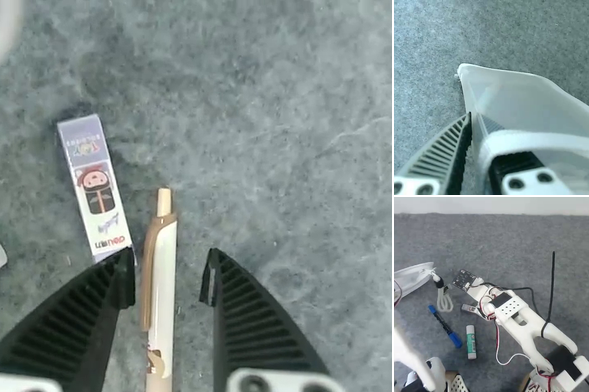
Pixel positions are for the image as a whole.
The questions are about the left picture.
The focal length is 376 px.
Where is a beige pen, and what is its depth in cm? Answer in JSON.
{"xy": [160, 242], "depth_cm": 15.3}
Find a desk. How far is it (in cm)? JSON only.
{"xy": [306, 125], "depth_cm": 16.8}
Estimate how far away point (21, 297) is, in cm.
15.4
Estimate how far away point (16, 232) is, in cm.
15.3
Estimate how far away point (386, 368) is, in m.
0.181
